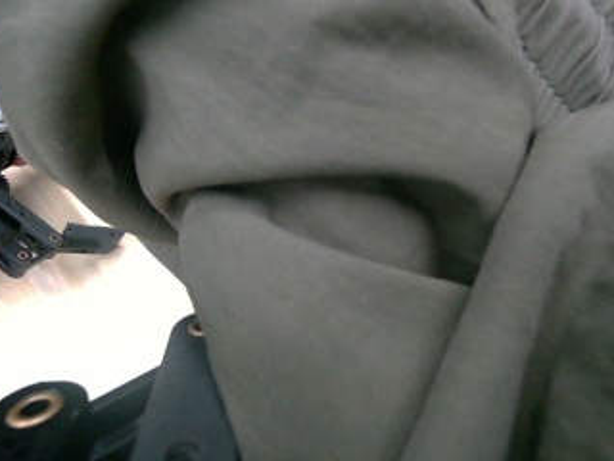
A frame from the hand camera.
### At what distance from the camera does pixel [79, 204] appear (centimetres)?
33.7

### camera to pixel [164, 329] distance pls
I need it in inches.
11.3

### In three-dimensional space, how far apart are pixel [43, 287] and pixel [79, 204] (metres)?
0.071

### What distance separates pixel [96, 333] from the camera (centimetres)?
28.7

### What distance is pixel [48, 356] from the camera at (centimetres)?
28.1

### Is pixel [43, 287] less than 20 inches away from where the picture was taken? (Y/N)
Y

